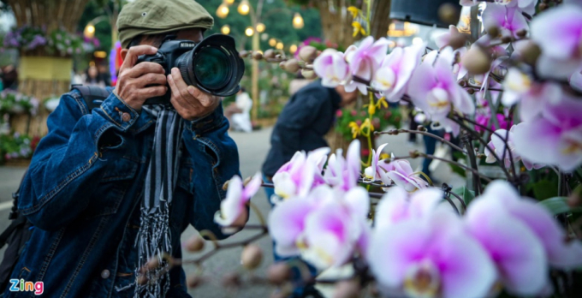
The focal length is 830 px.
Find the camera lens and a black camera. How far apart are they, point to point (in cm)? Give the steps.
Camera lens: at (212, 68), depth ~ 134.7 cm
Black camera: at (200, 64), depth ~ 133.8 cm
Offset in the image plane ~ 1.9 cm
Depth offset = 134.7 - 133.8 = 0.9 cm
Distance = sqrt(offset in the image plane**2 + depth offset**2) = sqrt(1.9**2 + 0.9**2) = 2.1 cm
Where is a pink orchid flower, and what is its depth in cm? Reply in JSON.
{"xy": [321, 225], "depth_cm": 78.3}
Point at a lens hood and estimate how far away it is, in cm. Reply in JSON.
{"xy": [224, 68], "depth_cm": 134.9}
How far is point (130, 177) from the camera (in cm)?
144.6
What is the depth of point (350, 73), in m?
0.90
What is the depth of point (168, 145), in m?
1.45
